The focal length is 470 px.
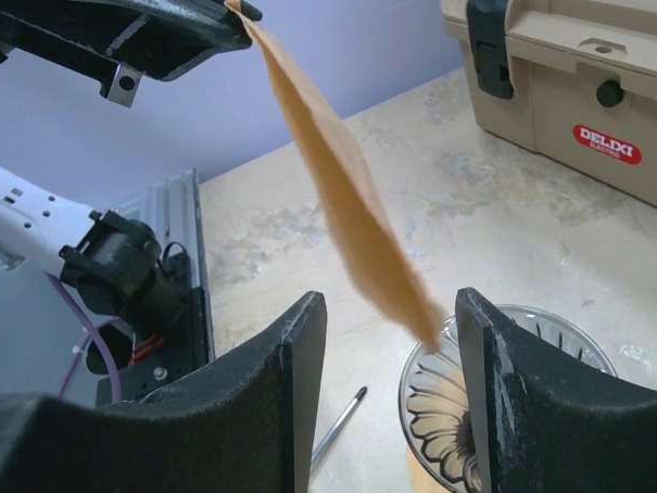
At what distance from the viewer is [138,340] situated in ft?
1.853

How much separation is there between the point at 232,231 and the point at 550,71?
448 mm

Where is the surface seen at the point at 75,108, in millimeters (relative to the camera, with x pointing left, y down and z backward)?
(348, -192, -703)

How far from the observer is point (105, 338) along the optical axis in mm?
588

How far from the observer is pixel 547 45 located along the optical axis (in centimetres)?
40.1

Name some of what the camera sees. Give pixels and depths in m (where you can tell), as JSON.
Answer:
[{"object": "filter", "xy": [343, 190]}, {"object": "dripper", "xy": [440, 400], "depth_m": 0.260}]

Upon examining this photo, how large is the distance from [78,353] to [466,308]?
0.593m

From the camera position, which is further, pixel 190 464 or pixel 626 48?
pixel 626 48

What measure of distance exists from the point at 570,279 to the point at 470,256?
0.346 feet

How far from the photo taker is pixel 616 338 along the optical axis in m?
0.383

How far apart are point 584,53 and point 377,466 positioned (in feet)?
1.280

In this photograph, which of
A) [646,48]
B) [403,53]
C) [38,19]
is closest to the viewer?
[38,19]

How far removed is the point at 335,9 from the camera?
66.7 cm

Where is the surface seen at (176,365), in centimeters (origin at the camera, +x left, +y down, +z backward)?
(16.0, 12.7, -52.6)

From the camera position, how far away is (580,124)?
45.5cm

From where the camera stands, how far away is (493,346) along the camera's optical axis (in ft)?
0.300

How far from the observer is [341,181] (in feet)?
0.497

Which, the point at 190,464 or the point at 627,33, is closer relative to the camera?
the point at 190,464
